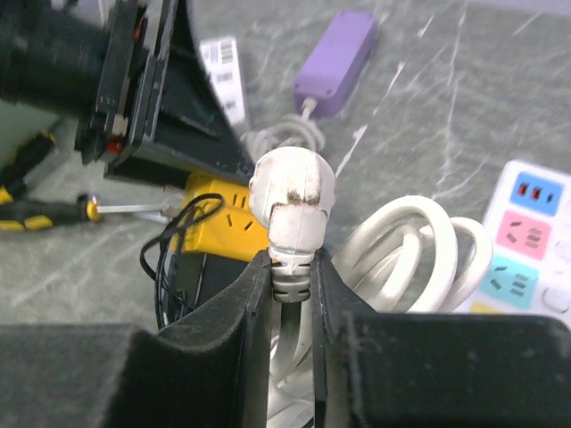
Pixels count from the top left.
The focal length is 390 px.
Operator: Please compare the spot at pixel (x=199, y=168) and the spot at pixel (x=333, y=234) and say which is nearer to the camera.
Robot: The closer one is the spot at pixel (x=199, y=168).
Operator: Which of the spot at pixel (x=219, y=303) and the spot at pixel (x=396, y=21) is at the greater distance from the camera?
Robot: The spot at pixel (x=396, y=21).
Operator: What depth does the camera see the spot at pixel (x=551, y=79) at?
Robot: The depth is 0.402 m.
